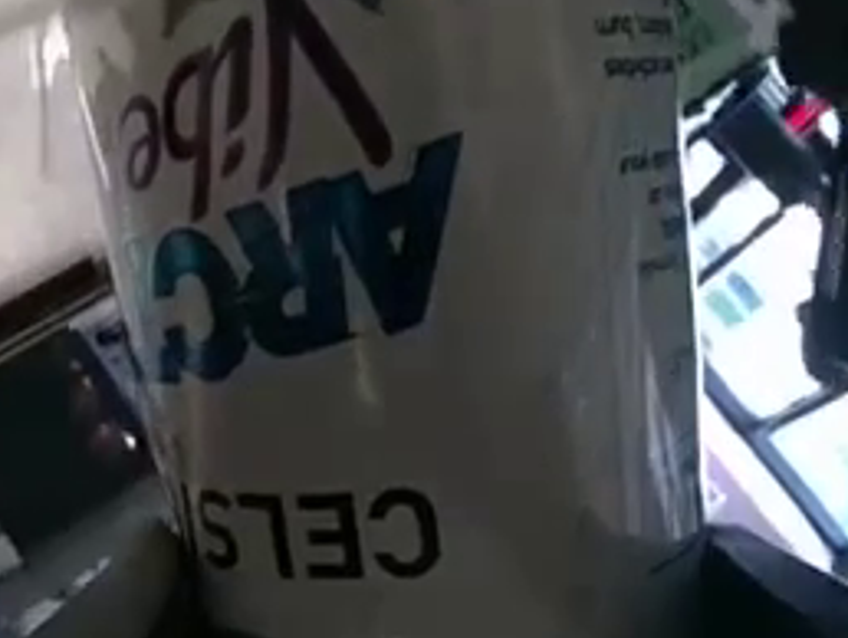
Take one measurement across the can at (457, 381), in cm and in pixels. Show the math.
Actual span ≈ 5.0 cm
Endpoints: (153, 401), (695, 366)
Apparent span = √((695 − 153)² + (401 − 366)²) = 543 px
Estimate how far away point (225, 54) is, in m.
0.09
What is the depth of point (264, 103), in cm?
8.7
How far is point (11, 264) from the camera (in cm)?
48.4
